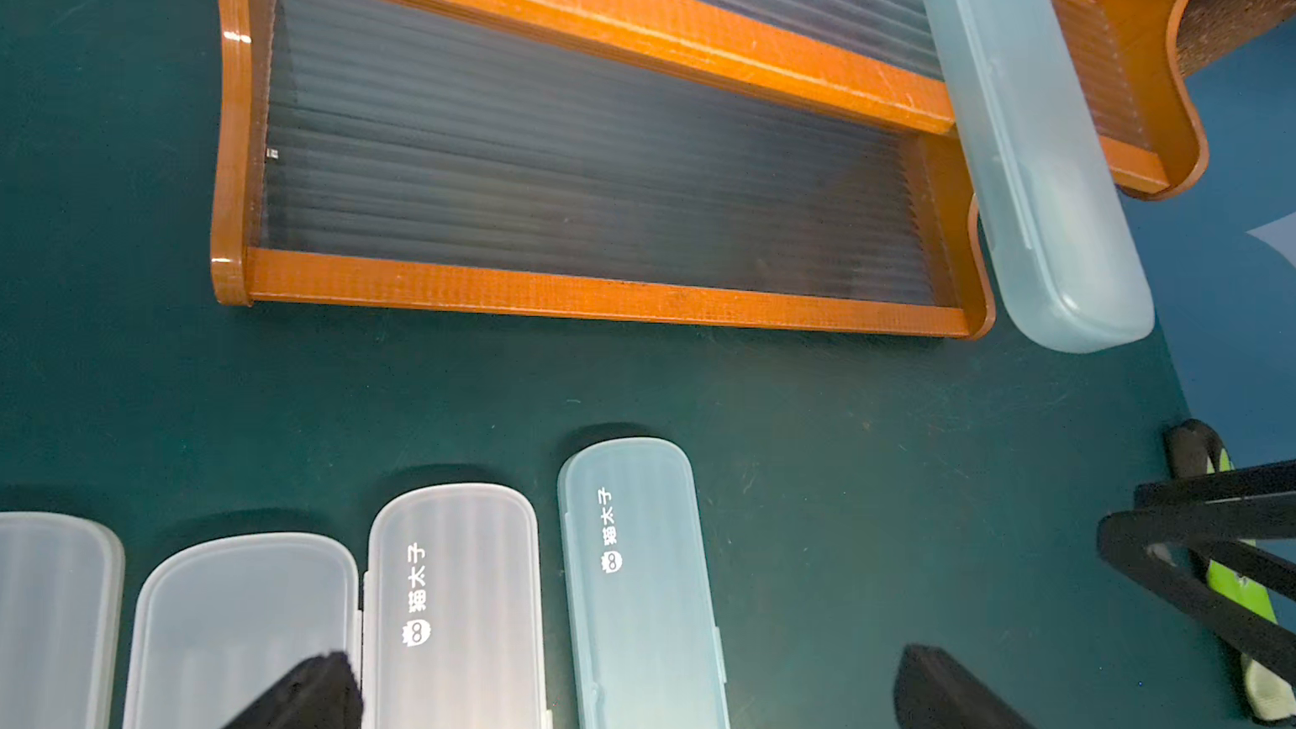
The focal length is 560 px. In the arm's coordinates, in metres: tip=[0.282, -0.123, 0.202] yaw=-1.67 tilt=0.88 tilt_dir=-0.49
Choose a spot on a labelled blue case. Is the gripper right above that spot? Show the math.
Labelled blue case: at (650, 670)
Going straight down, the gripper lands at: (460, 589)
Gap right in the picture ≈ 0.092 m
Gap up in the picture ≈ -0.037 m
Picture right, in the arm's axes = (cos(yaw), sin(yaw)) = (cos(-1.67), sin(-1.67)) = (-0.099, -0.995)
Picture up, in the arm's axes = (-sin(yaw), cos(yaw)) = (0.995, -0.099)
Move = gap right × picture right + gap up × picture up = 0.092 × (-0.099, -0.995) + (-0.037) × (0.995, -0.099) = (-0.046, -0.088) m
Goal = tip + move = (0.282, -0.123) + (-0.046, -0.088) = (0.236, -0.211) m
Distance to move = √((-0.046)² + (-0.088)²) = 0.099 m
Lined up (within 0.02 m)? 0.099 ≥ 0.02, so no
